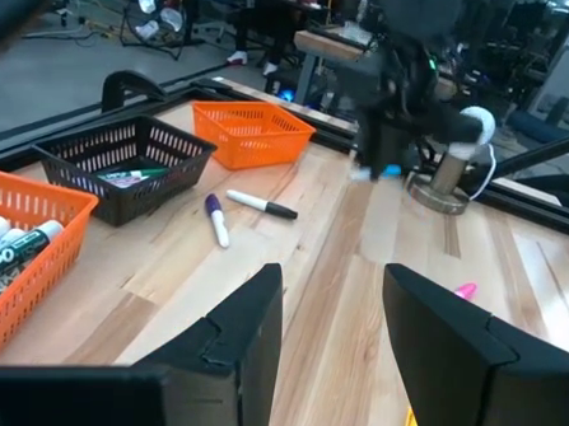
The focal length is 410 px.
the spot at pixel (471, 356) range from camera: 63 millimetres
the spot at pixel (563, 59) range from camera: 2931 millimetres
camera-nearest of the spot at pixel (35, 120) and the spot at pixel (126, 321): the spot at pixel (126, 321)
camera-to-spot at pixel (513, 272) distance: 516 millimetres
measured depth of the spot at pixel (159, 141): 509 millimetres
